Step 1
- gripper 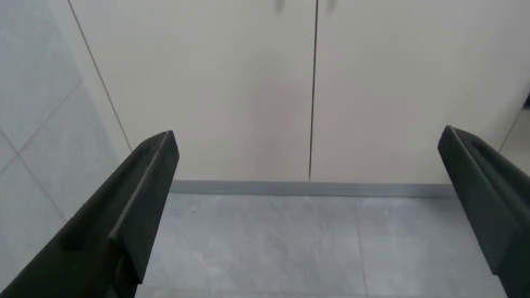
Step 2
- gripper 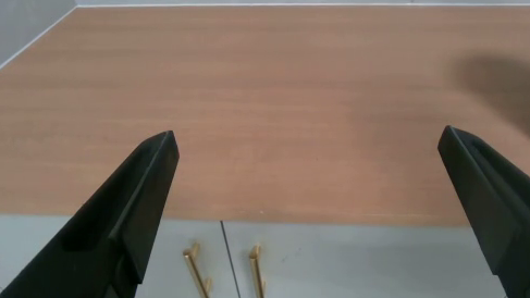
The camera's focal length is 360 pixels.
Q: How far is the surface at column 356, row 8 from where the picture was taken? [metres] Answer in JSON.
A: {"estimate_m": 0.805}
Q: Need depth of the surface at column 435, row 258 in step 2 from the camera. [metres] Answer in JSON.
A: {"estimate_m": 0.443}
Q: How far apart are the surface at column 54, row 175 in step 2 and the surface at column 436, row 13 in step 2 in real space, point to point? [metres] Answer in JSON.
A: {"estimate_m": 0.799}
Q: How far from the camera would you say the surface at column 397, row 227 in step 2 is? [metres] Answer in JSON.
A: {"estimate_m": 0.370}
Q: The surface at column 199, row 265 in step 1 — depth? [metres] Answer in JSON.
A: {"estimate_m": 0.863}
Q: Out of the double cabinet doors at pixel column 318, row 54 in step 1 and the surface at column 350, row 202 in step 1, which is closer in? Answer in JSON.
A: {"estimate": "double cabinet doors at pixel column 318, row 54 in step 1"}
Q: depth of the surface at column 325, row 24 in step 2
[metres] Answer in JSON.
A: {"estimate_m": 0.742}
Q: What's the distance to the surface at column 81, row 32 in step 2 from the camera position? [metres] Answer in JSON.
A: {"estimate_m": 0.752}
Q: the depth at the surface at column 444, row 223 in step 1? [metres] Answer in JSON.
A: {"estimate_m": 0.900}
